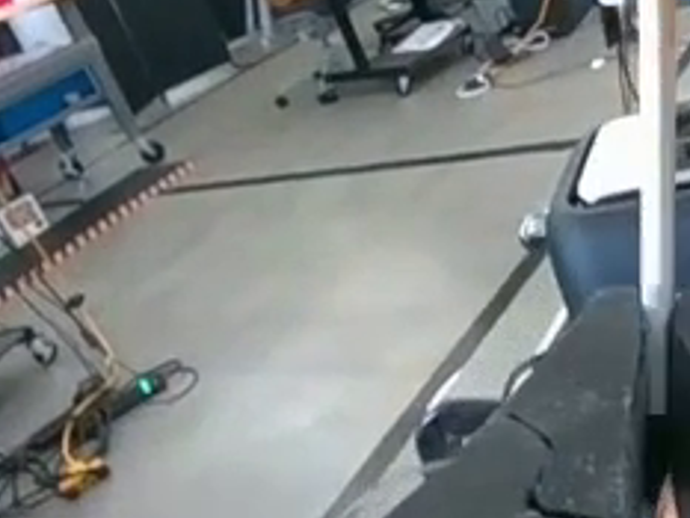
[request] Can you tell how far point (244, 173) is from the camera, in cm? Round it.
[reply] 452cm.
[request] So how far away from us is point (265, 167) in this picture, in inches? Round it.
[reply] 177in.
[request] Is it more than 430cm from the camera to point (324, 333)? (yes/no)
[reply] No.
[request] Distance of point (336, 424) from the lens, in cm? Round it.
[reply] 242cm.
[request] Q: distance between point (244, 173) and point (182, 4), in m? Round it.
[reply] 1.62m.
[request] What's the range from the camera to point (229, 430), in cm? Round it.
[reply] 261cm.
